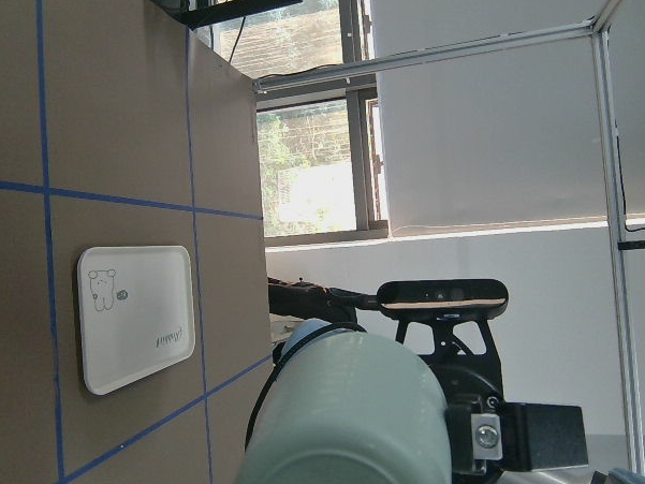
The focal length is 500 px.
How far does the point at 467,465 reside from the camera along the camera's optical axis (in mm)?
233

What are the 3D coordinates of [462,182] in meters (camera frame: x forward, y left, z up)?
(2.467, -0.689, 0.292)

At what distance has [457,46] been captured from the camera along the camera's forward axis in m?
1.297

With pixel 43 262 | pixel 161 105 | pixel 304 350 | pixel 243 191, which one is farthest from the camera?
pixel 243 191

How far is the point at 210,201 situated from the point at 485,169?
1682mm

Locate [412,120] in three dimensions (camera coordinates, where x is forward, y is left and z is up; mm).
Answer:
(2533, -458, 617)

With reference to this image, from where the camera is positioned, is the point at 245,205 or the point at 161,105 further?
the point at 245,205

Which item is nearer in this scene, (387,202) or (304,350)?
(304,350)

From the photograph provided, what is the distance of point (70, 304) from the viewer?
0.709 metres

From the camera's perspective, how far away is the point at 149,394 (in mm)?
874

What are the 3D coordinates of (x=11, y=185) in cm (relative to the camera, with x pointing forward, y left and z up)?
(62.7, 39.6, 7.2)

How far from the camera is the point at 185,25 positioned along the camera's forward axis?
1189 millimetres

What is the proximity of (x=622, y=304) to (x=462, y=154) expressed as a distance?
1.399 metres

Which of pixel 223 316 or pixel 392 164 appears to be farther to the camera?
pixel 392 164

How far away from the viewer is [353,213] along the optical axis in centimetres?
278.9

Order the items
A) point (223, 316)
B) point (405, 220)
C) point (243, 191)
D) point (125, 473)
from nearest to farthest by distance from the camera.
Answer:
1. point (125, 473)
2. point (223, 316)
3. point (243, 191)
4. point (405, 220)

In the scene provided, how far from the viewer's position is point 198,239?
1.075m

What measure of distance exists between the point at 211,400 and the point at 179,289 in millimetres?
276

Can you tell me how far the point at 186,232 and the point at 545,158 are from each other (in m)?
1.913

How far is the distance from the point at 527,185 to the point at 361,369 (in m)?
2.378

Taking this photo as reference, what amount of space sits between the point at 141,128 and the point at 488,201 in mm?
1906

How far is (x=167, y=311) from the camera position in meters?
0.940

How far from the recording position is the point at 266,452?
17.9 cm
